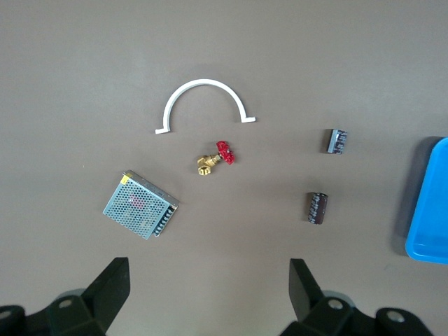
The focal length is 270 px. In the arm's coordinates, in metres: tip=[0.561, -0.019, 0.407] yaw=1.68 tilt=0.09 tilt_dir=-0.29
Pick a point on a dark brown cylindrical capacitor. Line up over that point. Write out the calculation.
Dark brown cylindrical capacitor: at (318, 206)
Where the gripper would land: (228, 167)
Offset right in the picture: about 0.184 m
Offset up in the picture: about -0.082 m
Picture right, in the arm's axes = (cos(yaw), sin(yaw)) = (cos(1.68), sin(1.68)) = (-0.109, 0.994)
Picture up, in the arm's axes = (-sin(yaw), cos(yaw)) = (-0.994, -0.109)
Move = offset right * picture right + offset up * picture up = 0.184 * (-0.109, 0.994) + (-0.082) * (-0.994, -0.109) = (0.061, 0.192) m
Goal = tip + move = (0.561, -0.019) + (0.061, 0.192) = (0.622, 0.173) m
Length of the move = sqrt(0.061^2 + 0.192^2) = 0.201 m
Lined up before moving (within 0.02 m)? 0.201 >= 0.02, so no
